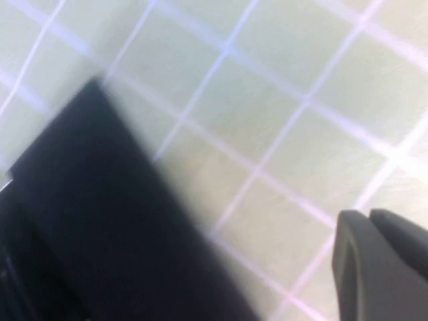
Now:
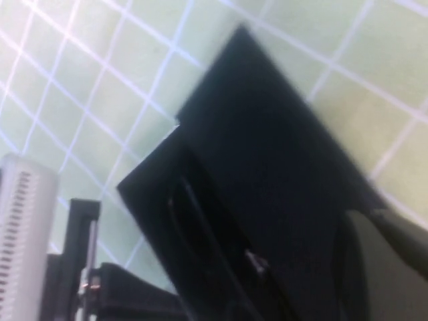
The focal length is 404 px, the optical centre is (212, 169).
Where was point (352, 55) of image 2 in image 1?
[199, 112]
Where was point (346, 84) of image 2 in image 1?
[194, 139]
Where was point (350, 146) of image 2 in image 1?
[198, 198]
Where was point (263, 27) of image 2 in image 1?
[116, 76]
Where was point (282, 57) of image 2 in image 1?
[135, 107]
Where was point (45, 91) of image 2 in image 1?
out of view
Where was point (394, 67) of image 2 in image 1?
[236, 127]
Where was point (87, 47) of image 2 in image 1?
out of view
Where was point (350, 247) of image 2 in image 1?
on the gripper
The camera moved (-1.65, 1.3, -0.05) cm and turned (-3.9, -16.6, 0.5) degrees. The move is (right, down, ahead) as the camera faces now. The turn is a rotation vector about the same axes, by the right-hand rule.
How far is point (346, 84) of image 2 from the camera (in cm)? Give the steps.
Match in image 1: (194, 139)
Lens distortion: small
With the camera's turn undone = (194, 139) rotated by (3.9, 16.6, -0.5) degrees = (313, 109)
Parallax in x = 313 − 346 = -33 px
Pixels from centre = 313 − 212 = 101 px
Depth = (focal length × move right − pixels from centre × move ahead) / parallax = (404 × (-1.65) − 101 × (-0.05)) / (-33) = (-666.6 − (-5.05)) / (-33) = -661.55 / (-33) = 20.0 cm
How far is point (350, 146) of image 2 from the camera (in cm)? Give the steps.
Match in image 1: (198, 198)
Lens distortion: small
With the camera's turn undone = (198, 198) rotated by (3.9, 16.6, -0.5) degrees = (317, 170)
Parallax in x = 317 − 350 = -33 px
Pixels from centre = 317 − 212 = 105 px
Depth = (focal length × move right − pixels from centre × move ahead) / parallax = (404 × (-1.65) − 105 × (-0.05)) / (-33) = (-666.6 − (-5.25)) / (-33) = -661.35 / (-33) = 20.0 cm
